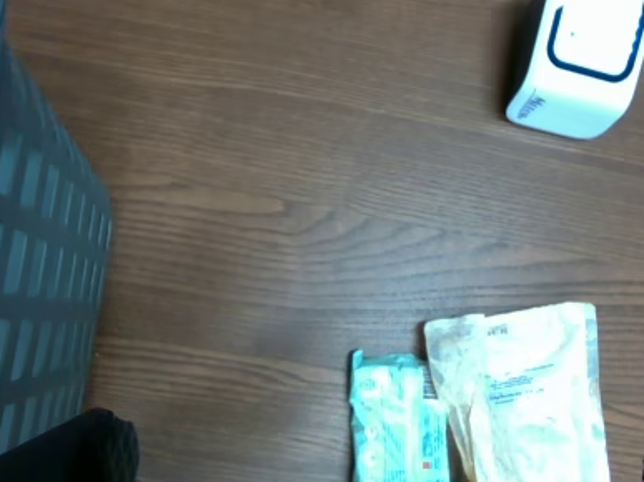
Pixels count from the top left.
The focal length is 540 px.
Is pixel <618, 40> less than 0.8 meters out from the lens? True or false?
true
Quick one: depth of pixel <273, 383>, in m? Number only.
0.414
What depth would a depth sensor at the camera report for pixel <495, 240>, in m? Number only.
0.441
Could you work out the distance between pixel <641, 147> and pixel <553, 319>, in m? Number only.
0.190
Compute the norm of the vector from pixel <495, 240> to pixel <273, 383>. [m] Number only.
0.213
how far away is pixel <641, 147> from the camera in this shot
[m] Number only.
0.462
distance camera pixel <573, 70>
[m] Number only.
0.399
